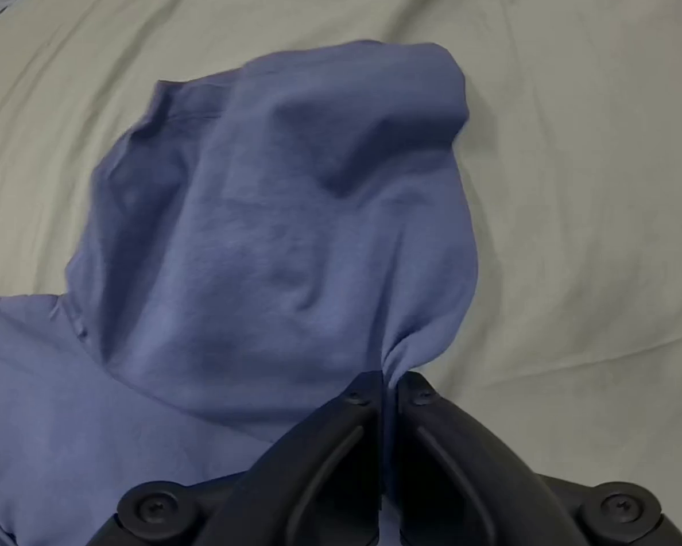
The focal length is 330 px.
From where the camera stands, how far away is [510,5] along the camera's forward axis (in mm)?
139

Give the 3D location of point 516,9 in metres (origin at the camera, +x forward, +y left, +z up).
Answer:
(0.138, -0.105, 0.165)

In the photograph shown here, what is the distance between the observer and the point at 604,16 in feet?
0.423

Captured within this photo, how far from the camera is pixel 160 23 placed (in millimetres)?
170

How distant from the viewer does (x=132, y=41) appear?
0.171 m

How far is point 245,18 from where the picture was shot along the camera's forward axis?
167mm

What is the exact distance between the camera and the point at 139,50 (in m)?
0.168

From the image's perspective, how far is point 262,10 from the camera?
0.539ft

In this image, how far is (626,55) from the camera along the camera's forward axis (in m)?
0.125

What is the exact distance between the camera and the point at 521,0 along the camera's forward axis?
0.138 metres
